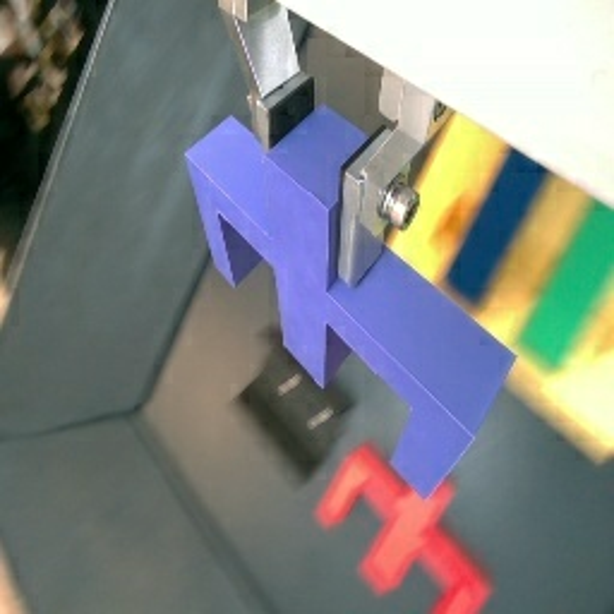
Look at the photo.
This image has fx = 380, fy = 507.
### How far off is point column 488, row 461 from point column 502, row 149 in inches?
9.2 in.

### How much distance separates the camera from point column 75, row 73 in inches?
29.5 in.

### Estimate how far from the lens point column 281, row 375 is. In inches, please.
19.0 in.

